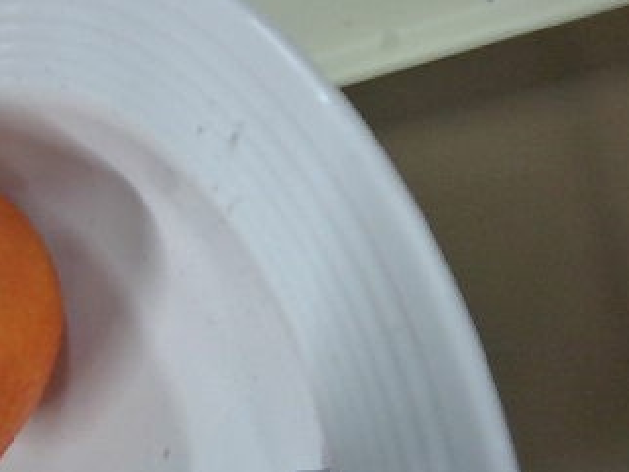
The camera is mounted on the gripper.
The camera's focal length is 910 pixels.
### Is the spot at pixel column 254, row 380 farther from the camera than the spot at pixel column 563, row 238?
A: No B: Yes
A

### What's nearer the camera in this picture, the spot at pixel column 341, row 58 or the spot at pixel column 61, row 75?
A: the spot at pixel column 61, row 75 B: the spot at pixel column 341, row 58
A

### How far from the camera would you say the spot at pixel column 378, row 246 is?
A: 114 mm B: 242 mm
A

